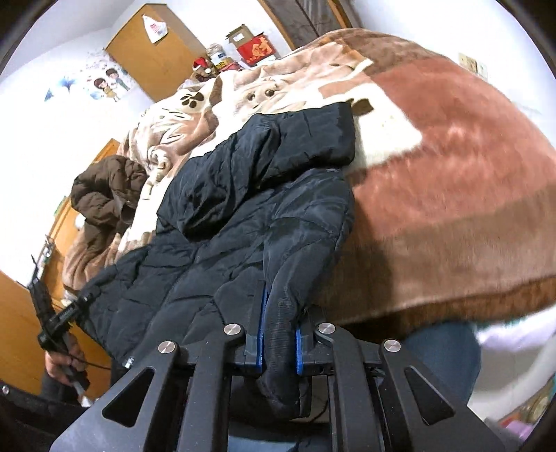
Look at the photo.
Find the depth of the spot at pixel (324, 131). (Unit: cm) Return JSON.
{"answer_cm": 28.9}

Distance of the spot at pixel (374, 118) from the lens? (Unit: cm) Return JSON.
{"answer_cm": 33.0}

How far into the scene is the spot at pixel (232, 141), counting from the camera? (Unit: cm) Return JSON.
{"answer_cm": 35.6}

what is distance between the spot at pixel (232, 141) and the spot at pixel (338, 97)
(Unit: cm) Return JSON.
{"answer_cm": 29.7}

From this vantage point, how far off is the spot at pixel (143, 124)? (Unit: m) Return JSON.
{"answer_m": 0.825}

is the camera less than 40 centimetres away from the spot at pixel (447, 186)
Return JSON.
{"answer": true}

